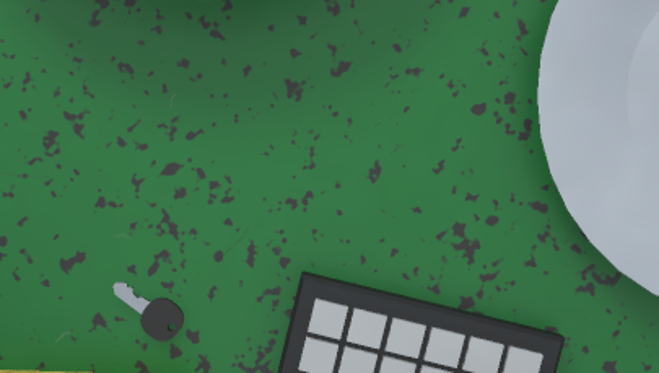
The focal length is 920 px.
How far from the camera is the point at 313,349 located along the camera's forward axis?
1.435 ft

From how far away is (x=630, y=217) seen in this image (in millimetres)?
437

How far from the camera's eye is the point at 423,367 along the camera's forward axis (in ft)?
1.436

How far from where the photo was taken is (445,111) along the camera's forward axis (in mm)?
447

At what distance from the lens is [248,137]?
0.449m

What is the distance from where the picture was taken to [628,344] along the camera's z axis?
0.454 metres

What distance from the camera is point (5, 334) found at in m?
0.455

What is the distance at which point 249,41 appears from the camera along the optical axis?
446mm

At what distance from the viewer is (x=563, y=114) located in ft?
1.413
